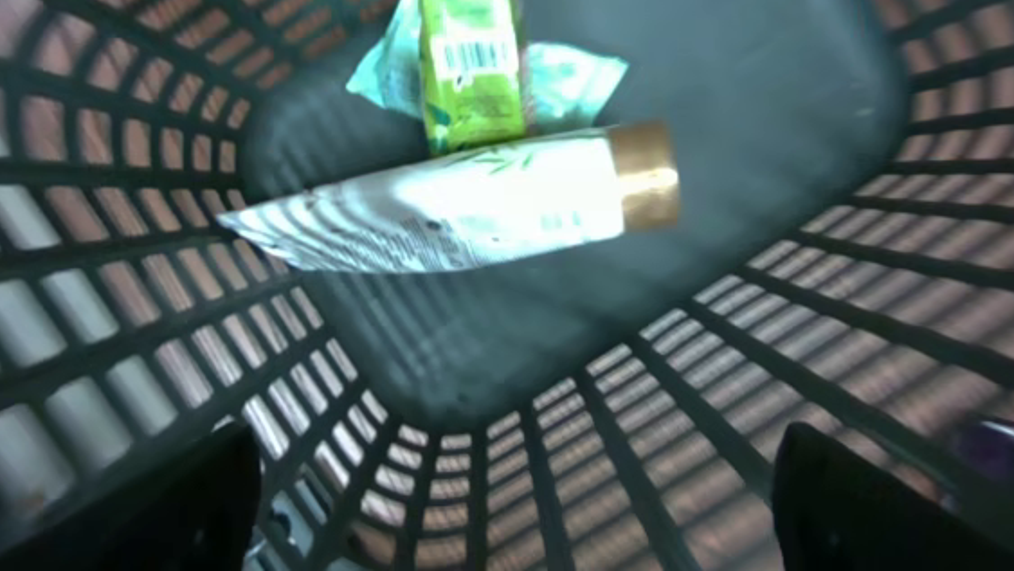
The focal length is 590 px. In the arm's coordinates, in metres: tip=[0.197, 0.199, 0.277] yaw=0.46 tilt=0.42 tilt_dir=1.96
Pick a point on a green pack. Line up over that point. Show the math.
Green pack: at (470, 31)
Spot straight below the gripper: (492, 289)
Offset right in the picture ≈ -0.011 m
Offset up in the picture ≈ 0.125 m
Picture right, in the arm's axes = (cos(yaw), sin(yaw)) = (cos(0.46), sin(0.46)) = (0.896, 0.444)
Picture up, in the arm's axes = (-sin(yaw), cos(yaw)) = (-0.444, 0.896)
Move = offset right * picture right + offset up * picture up = -0.011 * (0.896, 0.444) + 0.125 * (-0.444, 0.896) = (-0.065, 0.107) m
Goal = tip + move = (0.197, 0.199) + (-0.065, 0.107) = (0.132, 0.306) m
Length of the move = sqrt((-0.065)^2 + 0.107^2) = 0.125 m
Lined up before moving (within 0.02 m)? 0.125 >= 0.02, so no
